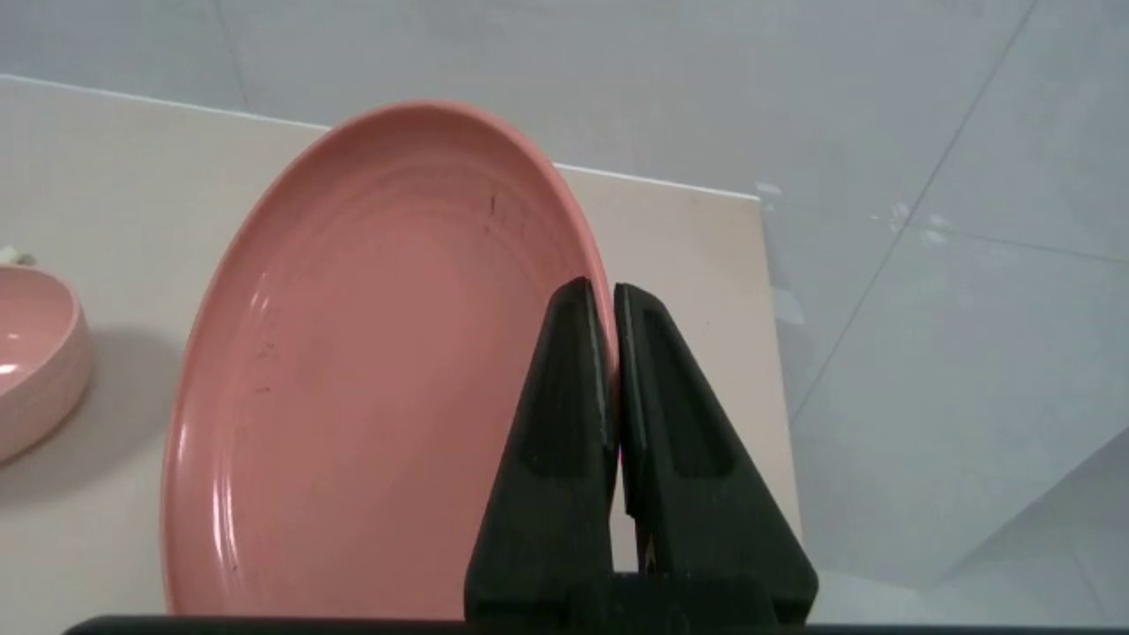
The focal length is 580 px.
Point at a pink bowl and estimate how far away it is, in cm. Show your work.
Pixel: (32, 291)
Opposite edges: (46, 274), (46, 433)
Span in pixels = 433 − 274 = 159 px
Physical span ≈ 10.4 cm
Distance = focal length × physical span / span in pixels = 580 × 10.4 / 159 = 37.9 cm
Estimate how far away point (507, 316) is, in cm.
14.9
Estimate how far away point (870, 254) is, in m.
0.68
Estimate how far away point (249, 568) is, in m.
0.18
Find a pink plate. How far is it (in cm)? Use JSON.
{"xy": [413, 239], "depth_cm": 17.2}
